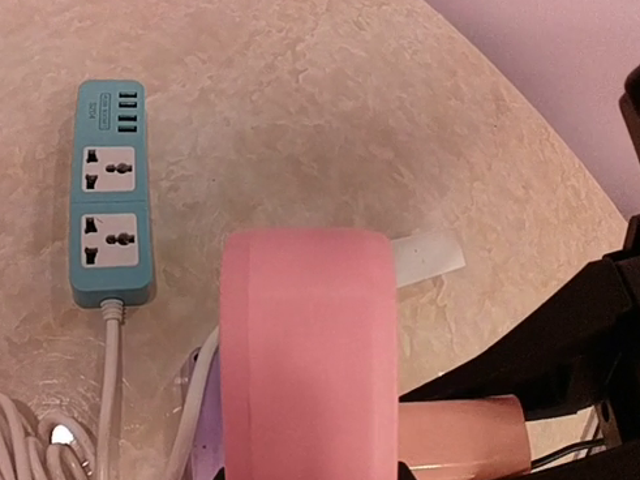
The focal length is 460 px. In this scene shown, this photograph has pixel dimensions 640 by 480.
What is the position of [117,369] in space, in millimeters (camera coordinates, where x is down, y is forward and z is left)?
(75, 243, 117)

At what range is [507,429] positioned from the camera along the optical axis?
10.4cm

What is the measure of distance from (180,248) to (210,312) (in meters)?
0.048

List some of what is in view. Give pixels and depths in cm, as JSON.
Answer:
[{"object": "teal strip", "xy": [112, 196], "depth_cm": 26.0}, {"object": "peach plug", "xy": [460, 445], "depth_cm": 10.2}]

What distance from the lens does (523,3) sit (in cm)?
57.5

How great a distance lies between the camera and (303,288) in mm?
75

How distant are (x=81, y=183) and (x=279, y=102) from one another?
0.193m

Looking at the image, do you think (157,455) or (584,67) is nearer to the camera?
(157,455)

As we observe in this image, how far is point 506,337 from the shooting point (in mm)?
119

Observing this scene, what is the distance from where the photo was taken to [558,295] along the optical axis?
0.379 feet

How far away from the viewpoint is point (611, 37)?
513 millimetres

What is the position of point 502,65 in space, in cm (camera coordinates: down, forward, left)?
(-27.5, 65.5, -28.8)

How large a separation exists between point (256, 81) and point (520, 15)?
0.454 metres

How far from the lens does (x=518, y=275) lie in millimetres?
418

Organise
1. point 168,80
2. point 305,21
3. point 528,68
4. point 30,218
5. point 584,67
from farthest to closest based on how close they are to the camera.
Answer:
point 528,68 > point 584,67 > point 305,21 > point 168,80 > point 30,218

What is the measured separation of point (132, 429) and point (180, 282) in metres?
0.098

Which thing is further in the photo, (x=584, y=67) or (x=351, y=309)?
(x=584, y=67)

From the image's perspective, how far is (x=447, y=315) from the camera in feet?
1.189
